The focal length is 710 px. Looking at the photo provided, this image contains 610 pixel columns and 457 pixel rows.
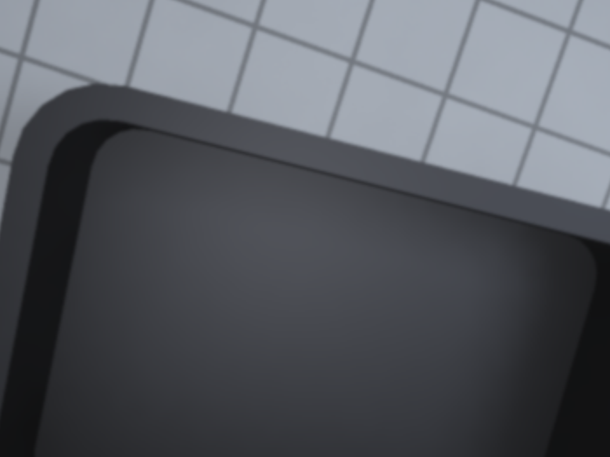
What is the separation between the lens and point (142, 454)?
0.213 meters

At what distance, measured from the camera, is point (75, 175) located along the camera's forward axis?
0.619 ft

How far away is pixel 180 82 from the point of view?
0.207 metres

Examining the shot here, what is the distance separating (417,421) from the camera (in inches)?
8.56

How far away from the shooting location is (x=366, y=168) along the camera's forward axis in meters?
0.167

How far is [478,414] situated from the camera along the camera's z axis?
21.9 centimetres

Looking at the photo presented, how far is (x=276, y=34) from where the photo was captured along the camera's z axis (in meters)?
0.208

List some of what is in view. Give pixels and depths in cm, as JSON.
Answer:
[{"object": "tray", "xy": [298, 351], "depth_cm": 21.3}]

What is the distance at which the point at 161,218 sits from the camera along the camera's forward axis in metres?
0.207

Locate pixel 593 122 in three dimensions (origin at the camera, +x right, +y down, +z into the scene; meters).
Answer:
(0.088, -0.032, 0.216)
